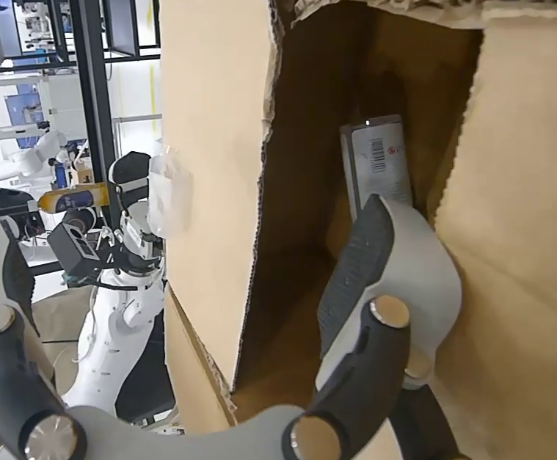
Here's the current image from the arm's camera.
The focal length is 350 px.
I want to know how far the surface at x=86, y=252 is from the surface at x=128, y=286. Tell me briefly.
My estimate is 0.114m.
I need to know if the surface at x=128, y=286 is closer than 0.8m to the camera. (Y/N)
Y
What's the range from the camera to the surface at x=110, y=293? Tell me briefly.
About 0.510m from the camera.
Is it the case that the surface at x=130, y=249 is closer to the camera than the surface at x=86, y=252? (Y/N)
N
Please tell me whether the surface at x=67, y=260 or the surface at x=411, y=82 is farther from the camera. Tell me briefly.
Looks like the surface at x=67, y=260.
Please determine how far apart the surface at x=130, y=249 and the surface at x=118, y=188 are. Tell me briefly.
Around 0.084m.
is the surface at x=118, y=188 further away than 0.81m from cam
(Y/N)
N
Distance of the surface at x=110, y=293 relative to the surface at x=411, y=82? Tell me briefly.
roughly 0.473m
